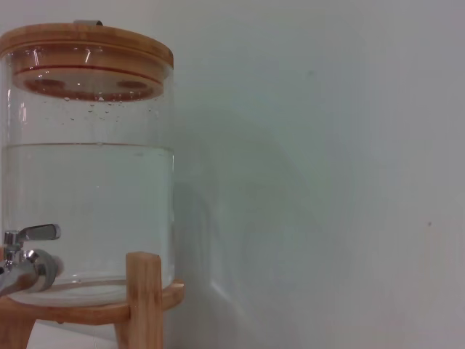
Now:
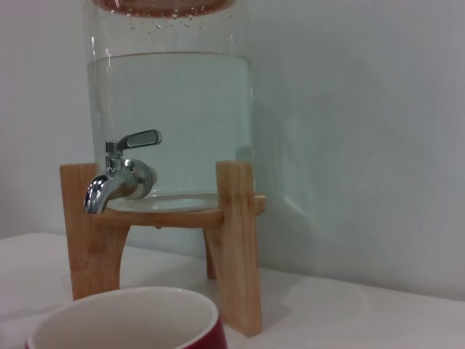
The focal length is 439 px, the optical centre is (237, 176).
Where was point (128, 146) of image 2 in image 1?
[27, 239]
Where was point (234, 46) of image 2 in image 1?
[154, 136]
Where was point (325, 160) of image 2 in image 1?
[251, 246]
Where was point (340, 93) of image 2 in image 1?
[264, 181]
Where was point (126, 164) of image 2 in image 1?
[27, 256]
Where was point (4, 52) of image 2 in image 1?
out of view
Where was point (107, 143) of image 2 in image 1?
[6, 234]
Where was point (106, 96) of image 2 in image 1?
[16, 182]
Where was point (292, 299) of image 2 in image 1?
out of view
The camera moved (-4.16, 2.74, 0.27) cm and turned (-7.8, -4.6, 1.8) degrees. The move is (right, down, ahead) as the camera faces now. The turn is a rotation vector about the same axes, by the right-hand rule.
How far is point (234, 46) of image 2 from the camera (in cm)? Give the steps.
Match in image 1: (154, 136)
Lens distortion: small
Corrected for the turn = (154, 136) rotated by (7.8, 4.6, -1.8) degrees = (187, 78)
Parallax in x = 187 - 234 = -47 px
Pixels from centre = 187 - 237 = -50 px
Depth = (focal length * move right - pixels from centre * move ahead) / parallax = (439 * (-4.16) - (-50) * 0.27) / (-47) = (-1826.24 - (-13.5)) / (-47) = -1812.74 / (-47) = 38.6 cm
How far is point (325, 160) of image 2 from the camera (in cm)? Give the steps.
Match in image 1: (251, 246)
Lens distortion: small
Corrected for the turn = (251, 246) rotated by (7.8, 4.6, -1.8) degrees = (287, 185)
Parallax in x = 287 - 325 = -38 px
Pixels from centre = 287 - 237 = 50 px
Depth = (focal length * move right - pixels from centre * move ahead) / parallax = (439 * (-4.16) - 50 * 0.27) / (-38) = (-1826.24 - 13.5) / (-38) = -1839.74 / (-38) = 48.4 cm
